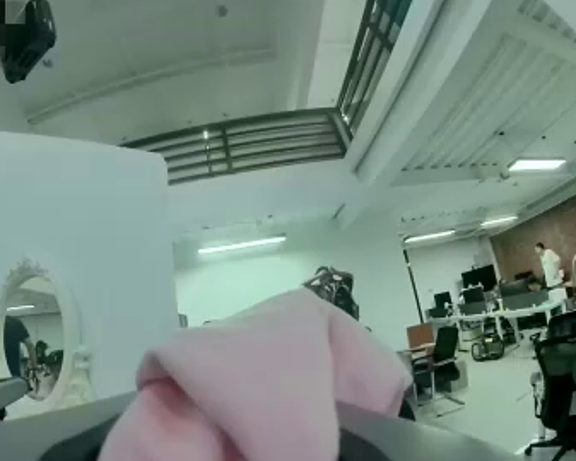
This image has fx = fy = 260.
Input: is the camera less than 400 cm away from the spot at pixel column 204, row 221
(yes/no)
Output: Yes.
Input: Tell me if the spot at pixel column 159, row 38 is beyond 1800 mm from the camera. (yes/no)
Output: Yes.
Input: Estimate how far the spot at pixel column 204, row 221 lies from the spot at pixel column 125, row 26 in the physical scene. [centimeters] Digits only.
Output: 411.4
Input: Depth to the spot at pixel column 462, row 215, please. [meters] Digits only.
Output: 5.761
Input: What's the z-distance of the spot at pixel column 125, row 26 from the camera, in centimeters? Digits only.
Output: 348.0
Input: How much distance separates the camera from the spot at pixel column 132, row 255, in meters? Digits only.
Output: 0.985
